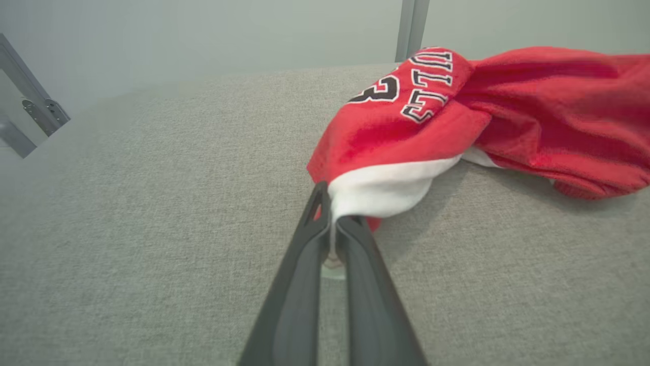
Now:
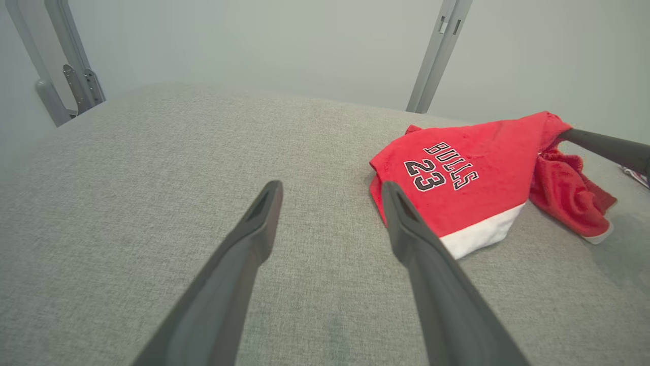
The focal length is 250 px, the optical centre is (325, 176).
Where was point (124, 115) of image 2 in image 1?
[73, 141]
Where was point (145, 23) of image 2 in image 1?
[90, 33]
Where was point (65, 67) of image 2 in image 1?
[24, 103]
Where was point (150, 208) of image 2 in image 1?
[109, 249]
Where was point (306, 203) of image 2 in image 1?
[299, 198]
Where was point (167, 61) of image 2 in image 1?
[126, 70]
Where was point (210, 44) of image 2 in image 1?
[165, 39]
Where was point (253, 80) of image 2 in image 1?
[222, 68]
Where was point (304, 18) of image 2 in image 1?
out of view
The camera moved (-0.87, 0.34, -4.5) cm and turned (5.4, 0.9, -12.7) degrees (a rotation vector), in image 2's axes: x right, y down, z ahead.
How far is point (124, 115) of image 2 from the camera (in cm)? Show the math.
Match in image 1: (73, 141)
Lens distortion: too large to triangulate
Depth ≈ 27.9 cm
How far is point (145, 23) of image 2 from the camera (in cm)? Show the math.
Match in image 1: (90, 33)
Lens distortion: too large to triangulate
Depth ≈ 55.9 cm
